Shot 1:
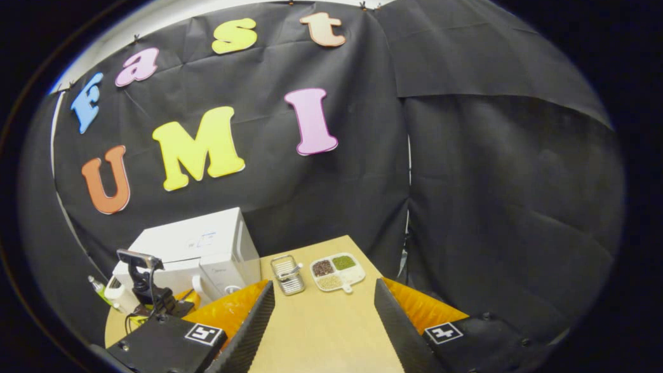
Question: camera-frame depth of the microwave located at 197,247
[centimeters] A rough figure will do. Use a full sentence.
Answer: Seen from the camera, the microwave located at 197,247 lies at a depth of 41 cm.

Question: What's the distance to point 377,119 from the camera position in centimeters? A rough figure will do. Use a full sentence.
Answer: The camera sees point 377,119 at a depth of 86 cm.

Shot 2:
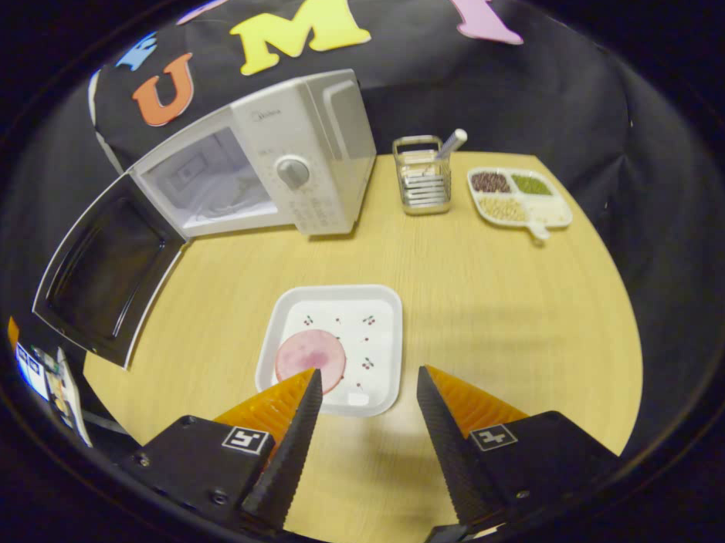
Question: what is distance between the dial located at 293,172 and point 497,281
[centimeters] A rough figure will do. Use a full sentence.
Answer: Taking depth into account, the dial located at 293,172 and point 497,281 are 27 cm apart.

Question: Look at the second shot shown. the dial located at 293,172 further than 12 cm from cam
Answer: yes

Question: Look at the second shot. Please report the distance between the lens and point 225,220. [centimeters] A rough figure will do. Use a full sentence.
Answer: Point 225,220 appears at a camera distance of 39 cm.

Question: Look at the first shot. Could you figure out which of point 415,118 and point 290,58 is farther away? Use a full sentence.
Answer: Of point 415,118 and point 290,58, the one with the larger depth is point 415,118.

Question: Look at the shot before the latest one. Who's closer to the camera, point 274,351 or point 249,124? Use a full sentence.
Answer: Between point 274,351 and point 249,124, the one closer to the camera is point 274,351.

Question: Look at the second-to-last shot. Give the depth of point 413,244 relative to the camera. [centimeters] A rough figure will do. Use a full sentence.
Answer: The picture puts point 413,244 at a depth of 110 cm.

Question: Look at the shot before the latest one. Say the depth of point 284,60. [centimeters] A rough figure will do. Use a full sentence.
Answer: Looking through the camera, point 284,60 is about 67 cm away.

